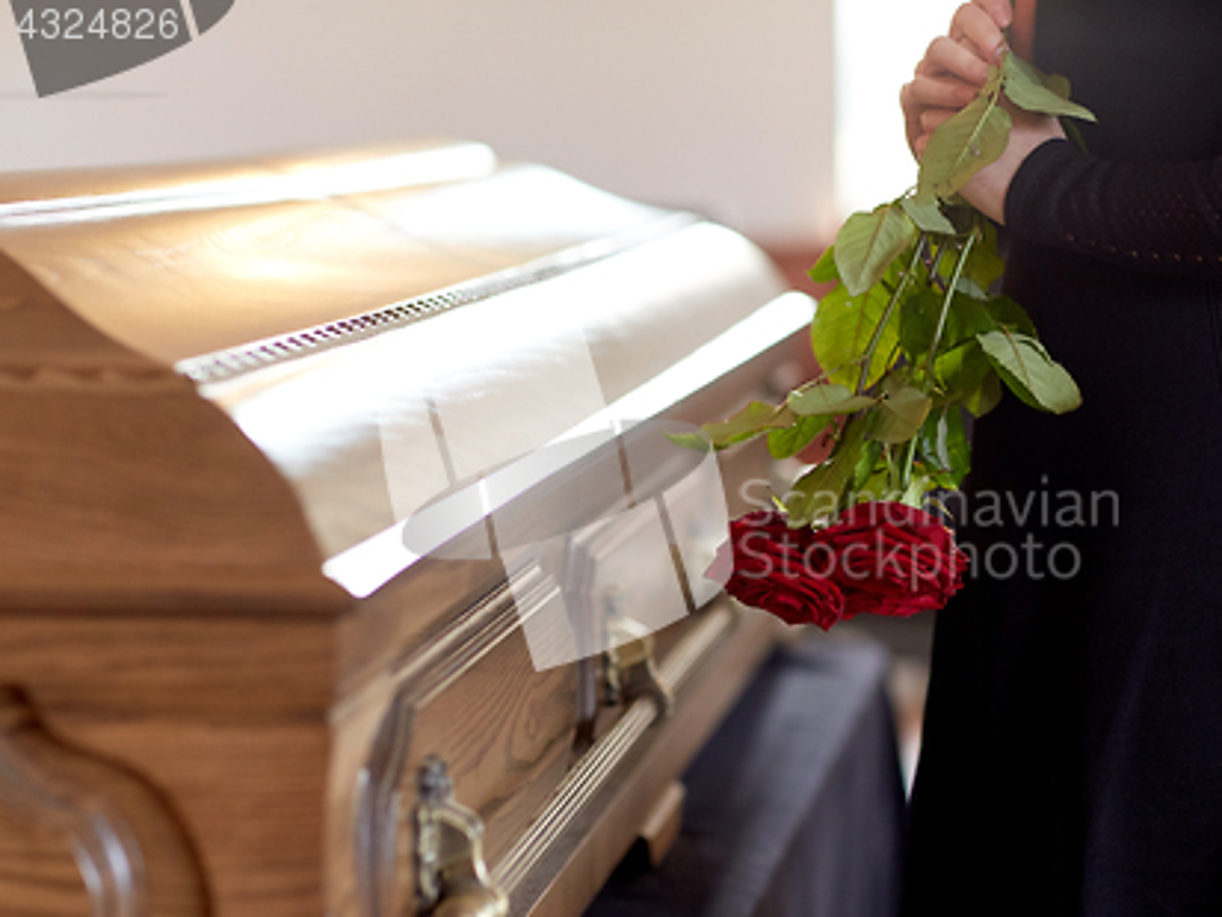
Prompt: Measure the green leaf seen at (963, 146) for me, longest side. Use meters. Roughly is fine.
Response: About 0.07 m.

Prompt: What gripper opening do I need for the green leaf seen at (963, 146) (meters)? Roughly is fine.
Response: About 0.04 m.

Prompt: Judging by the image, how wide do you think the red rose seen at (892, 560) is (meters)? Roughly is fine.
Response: About 0.08 m.

